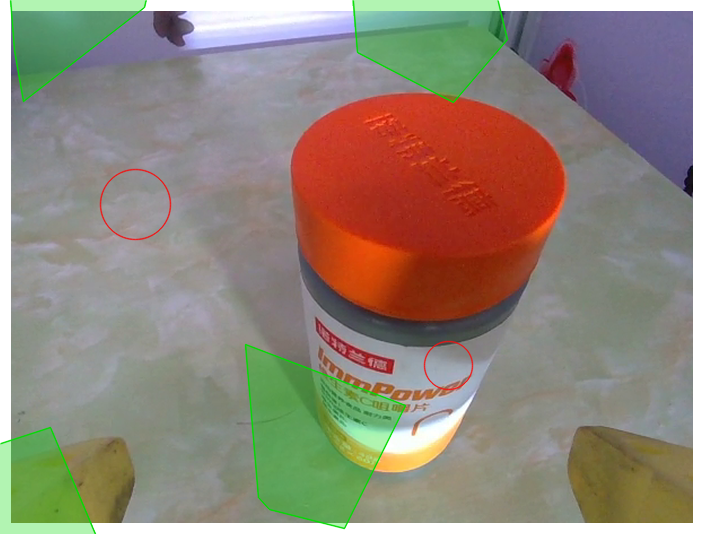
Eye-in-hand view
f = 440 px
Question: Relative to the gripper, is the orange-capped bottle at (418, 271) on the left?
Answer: no

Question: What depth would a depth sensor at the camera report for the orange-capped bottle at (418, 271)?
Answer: about 71 mm

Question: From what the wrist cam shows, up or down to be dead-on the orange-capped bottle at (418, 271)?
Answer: up

